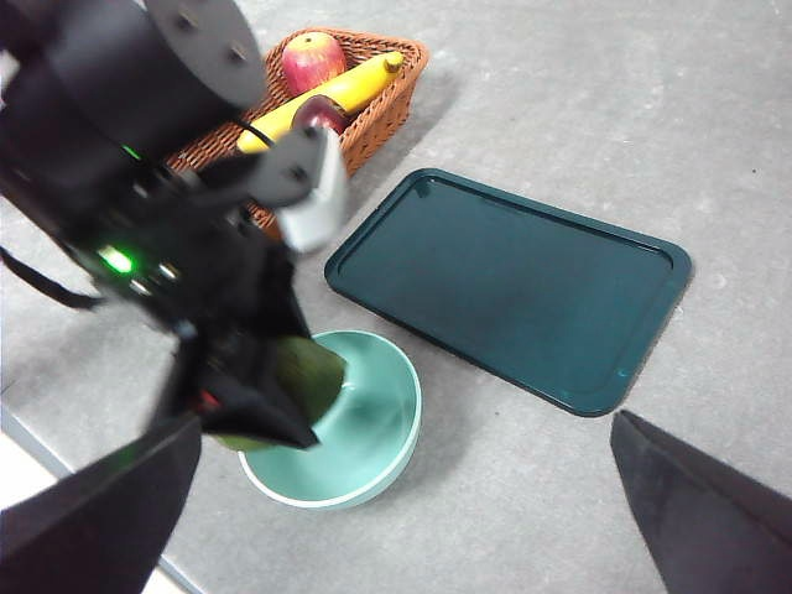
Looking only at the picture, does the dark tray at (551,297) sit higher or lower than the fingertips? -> higher
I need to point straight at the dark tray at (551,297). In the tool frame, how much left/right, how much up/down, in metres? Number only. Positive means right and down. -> 0.112, 0.085
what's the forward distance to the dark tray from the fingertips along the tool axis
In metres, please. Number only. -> 0.296
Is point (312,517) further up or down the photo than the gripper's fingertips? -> down
